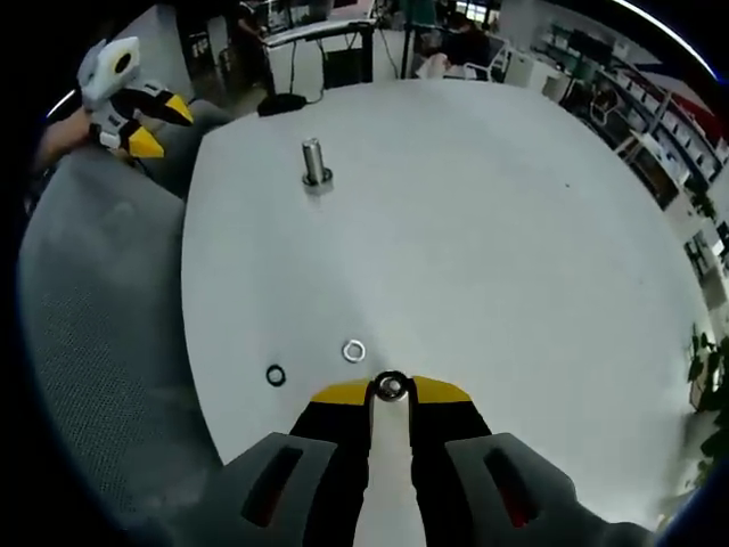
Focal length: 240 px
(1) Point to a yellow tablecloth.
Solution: no yellow tablecloth in view
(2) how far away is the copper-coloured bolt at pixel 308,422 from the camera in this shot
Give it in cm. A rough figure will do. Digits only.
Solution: not in view
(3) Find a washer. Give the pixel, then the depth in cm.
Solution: 391,386, 12 centimeters
